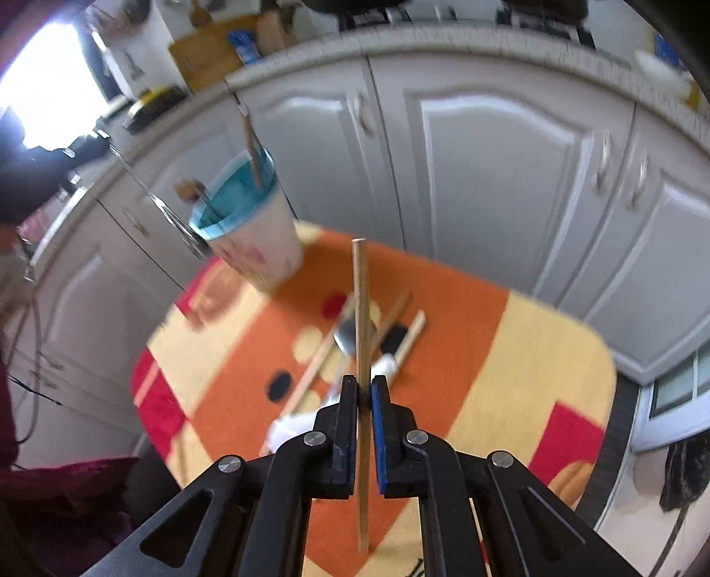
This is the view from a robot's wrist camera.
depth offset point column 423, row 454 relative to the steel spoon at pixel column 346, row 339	-0.20 m
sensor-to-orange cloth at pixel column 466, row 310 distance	0.27 m
